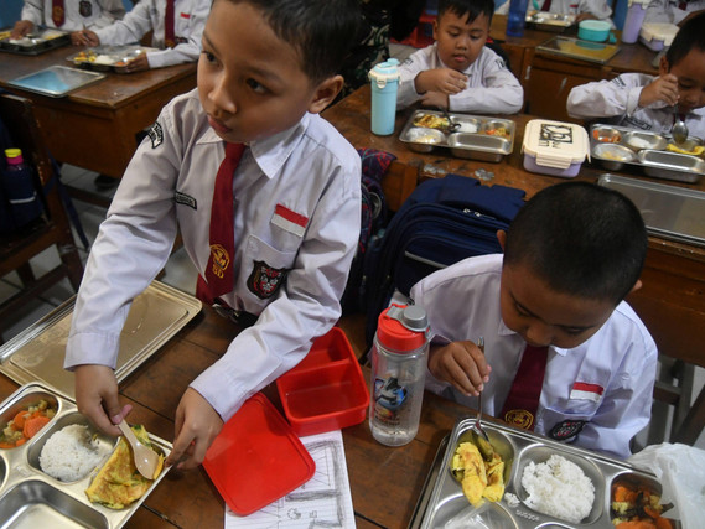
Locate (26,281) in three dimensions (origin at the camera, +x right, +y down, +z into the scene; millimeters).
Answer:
(-1661, 88, 2469)

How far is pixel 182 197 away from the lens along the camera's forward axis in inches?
41.4

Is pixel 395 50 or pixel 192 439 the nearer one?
pixel 192 439

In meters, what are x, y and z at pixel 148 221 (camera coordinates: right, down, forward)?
(-0.44, -0.09, 1.05)

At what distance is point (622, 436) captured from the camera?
3.65 feet

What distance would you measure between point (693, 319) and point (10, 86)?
130 inches

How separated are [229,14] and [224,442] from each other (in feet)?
2.37

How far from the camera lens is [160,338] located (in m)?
1.09

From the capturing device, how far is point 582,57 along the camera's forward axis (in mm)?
2971

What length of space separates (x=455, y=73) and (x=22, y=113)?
1.75m

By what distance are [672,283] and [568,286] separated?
0.99 meters

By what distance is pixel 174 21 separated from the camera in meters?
3.31

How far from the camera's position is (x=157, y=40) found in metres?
3.45

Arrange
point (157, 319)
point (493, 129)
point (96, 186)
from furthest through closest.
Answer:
point (96, 186) > point (493, 129) > point (157, 319)

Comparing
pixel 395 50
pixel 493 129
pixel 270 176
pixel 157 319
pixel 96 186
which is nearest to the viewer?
pixel 270 176

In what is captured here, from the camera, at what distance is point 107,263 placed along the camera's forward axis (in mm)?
984

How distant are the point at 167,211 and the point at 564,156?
4.32ft

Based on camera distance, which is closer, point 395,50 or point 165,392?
point 165,392

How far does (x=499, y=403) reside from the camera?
1.18 meters

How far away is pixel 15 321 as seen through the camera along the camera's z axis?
2399 mm

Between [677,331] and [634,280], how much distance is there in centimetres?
103

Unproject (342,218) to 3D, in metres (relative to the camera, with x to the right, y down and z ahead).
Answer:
(-0.02, -0.09, 0.98)

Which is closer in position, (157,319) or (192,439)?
(192,439)
